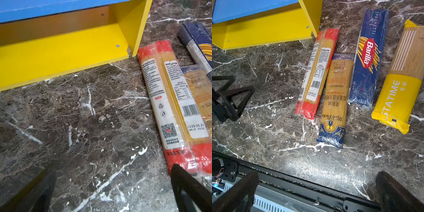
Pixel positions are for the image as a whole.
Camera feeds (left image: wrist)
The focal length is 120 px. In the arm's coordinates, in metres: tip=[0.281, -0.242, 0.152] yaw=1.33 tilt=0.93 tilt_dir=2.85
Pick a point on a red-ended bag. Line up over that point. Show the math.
Red-ended bag: at (179, 110)
Spot straight below the gripper: (106, 168)
Error right in the image ≈ 0.140 m
Error up in the image ≈ 0.093 m
Image right, in the arm's axes = (cos(yaw), sin(yaw)) = (cos(1.33), sin(1.33)) = (0.238, 0.971)
Image up, in the arm's axes = (-sin(yaw), cos(yaw)) = (-0.971, 0.238)
Move = error right × image right + error up × image up = 0.140 × (0.238, 0.971) + 0.093 × (-0.971, 0.238) = (-0.057, 0.158) m
New position = tip + move = (0.281, -0.242) + (-0.057, 0.158) = (0.224, -0.084) m
Distance to move = √((-0.057)² + 0.158²) = 0.168 m
Already lined up (within 0.02 m)? 0.168 ≥ 0.02, so no
